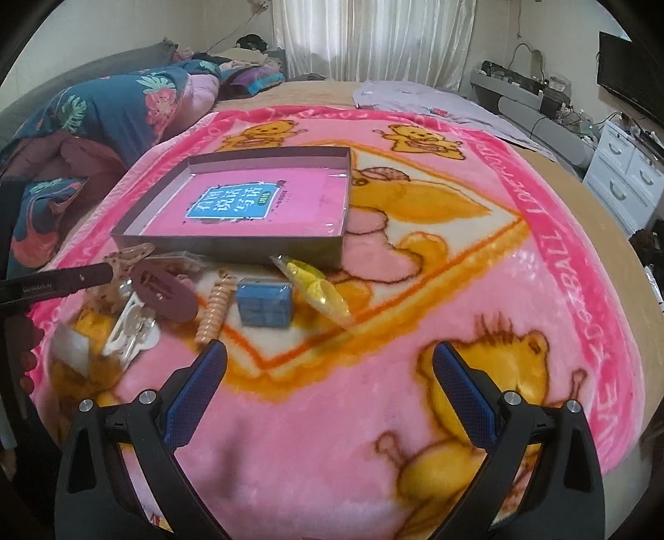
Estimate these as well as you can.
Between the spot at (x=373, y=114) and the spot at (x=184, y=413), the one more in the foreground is the spot at (x=184, y=413).
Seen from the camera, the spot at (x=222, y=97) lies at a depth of 103 centimeters.
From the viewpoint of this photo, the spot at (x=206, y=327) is 18 centimeters away.
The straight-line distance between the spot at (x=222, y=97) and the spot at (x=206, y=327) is 137 centimeters.
